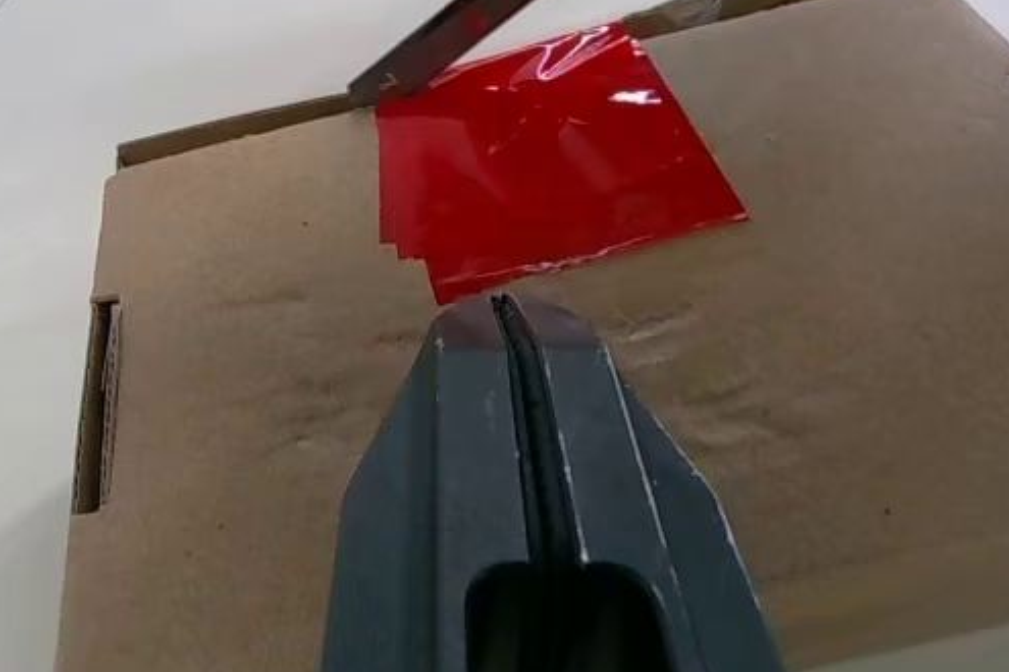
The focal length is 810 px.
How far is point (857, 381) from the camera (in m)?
0.096
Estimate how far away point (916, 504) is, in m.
0.088
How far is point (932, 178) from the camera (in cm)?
11.4
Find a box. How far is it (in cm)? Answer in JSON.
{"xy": [867, 357], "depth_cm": 9.8}
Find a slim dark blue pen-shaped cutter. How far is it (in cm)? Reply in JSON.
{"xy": [478, 483], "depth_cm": 6.1}
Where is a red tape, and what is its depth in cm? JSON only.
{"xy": [547, 157], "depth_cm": 12.8}
